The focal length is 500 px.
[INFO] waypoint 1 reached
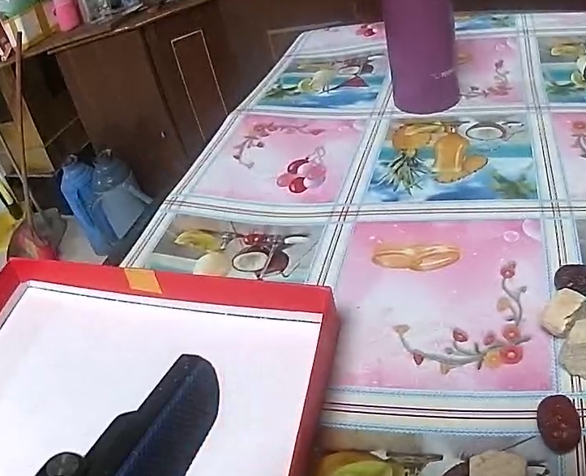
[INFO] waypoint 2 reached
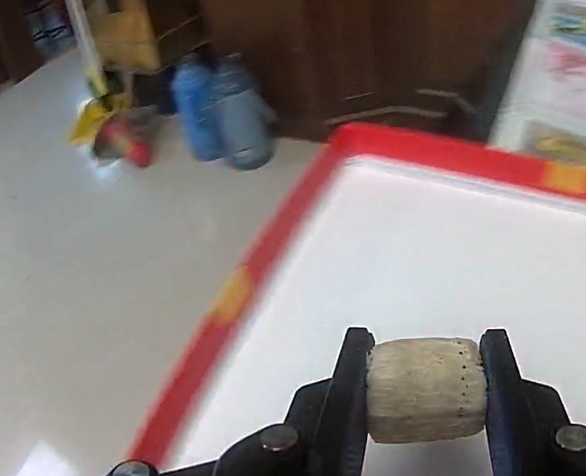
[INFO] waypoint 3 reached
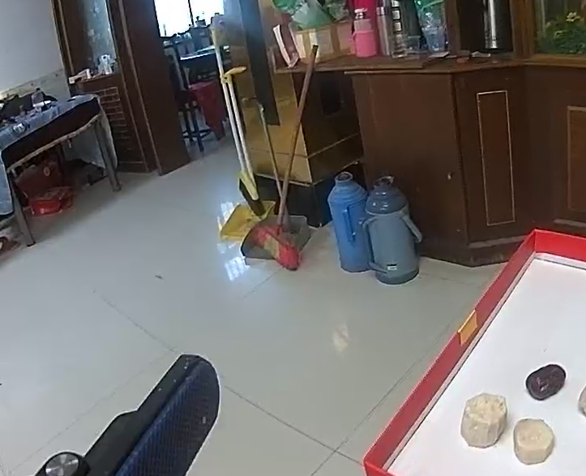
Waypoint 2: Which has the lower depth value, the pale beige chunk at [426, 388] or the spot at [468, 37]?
the pale beige chunk at [426, 388]
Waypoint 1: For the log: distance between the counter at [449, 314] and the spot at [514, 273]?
about 4.8 centimetres
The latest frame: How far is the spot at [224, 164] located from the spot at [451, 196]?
about 218.4 centimetres
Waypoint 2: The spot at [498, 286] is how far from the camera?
about 22.8 centimetres
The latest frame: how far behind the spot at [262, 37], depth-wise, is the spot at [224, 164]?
about 146.6 centimetres
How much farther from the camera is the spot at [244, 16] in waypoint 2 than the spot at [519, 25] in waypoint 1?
100.4 centimetres
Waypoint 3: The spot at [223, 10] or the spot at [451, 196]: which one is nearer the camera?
the spot at [451, 196]
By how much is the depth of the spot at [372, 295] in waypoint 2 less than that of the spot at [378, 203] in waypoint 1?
11.4 centimetres
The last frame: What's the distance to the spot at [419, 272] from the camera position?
about 181.0 centimetres
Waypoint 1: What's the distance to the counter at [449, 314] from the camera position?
about 26.1 centimetres
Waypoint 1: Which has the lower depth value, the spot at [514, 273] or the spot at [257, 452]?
the spot at [257, 452]
